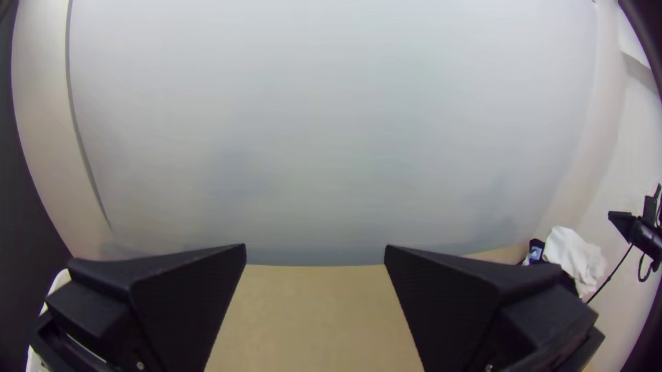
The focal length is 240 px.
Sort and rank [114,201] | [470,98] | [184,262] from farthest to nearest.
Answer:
[114,201] > [470,98] > [184,262]

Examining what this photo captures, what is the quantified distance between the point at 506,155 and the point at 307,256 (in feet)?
2.328

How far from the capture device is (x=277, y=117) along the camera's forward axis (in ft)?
1.562

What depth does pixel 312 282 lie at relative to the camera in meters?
0.505

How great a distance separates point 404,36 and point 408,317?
1.645 feet

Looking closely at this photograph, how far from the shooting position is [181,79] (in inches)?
16.08

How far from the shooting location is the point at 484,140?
20.78 inches

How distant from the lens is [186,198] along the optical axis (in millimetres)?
567

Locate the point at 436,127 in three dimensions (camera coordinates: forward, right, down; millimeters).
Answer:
(505, 295, -153)

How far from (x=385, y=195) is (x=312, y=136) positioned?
25.0 cm

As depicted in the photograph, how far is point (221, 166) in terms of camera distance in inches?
20.74

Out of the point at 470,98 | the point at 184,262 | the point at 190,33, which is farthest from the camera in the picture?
the point at 470,98

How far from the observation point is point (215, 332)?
7.4 cm

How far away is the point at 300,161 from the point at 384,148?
0.197 meters

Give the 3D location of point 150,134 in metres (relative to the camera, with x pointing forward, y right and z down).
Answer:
(0.465, -0.395, -0.135)

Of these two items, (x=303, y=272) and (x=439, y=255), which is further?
(x=303, y=272)

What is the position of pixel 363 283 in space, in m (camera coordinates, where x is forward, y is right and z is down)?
(0.512, 0.112, 0.214)

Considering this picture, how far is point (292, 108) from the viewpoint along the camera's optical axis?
0.469 m

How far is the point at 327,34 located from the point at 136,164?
1.837 feet

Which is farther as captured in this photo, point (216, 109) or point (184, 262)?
point (216, 109)

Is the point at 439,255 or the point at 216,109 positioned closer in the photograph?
the point at 439,255

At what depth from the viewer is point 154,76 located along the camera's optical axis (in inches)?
15.47

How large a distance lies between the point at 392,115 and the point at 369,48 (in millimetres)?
156
